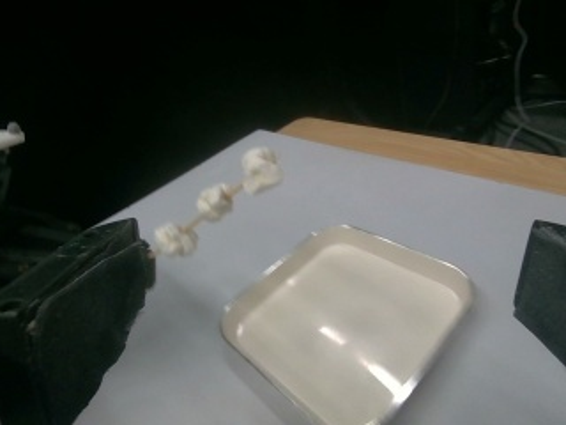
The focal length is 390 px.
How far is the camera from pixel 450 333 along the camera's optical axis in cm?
24.6

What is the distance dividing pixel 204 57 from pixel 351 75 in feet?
2.222

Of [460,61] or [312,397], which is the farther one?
[460,61]

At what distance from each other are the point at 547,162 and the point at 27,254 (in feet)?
1.578

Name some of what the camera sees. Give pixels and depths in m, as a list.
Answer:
- tray (358, 310): 0.294 m

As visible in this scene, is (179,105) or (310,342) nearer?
(310,342)

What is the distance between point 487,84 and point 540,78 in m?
0.256

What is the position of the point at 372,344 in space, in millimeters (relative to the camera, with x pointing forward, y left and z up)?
(267, -62, -92)

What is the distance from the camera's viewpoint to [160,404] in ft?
0.911

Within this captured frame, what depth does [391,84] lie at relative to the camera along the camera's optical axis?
151.0 centimetres

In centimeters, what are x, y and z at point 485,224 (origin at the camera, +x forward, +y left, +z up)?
(33.3, -17.8, -1.0)

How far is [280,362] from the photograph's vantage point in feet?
0.907

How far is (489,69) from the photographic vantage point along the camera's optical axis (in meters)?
1.551

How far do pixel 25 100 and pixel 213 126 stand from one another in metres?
0.465

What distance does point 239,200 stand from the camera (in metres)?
0.482

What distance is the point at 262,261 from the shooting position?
1.233 ft

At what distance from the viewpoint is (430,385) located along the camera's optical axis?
9.24 inches

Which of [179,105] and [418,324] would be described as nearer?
[418,324]
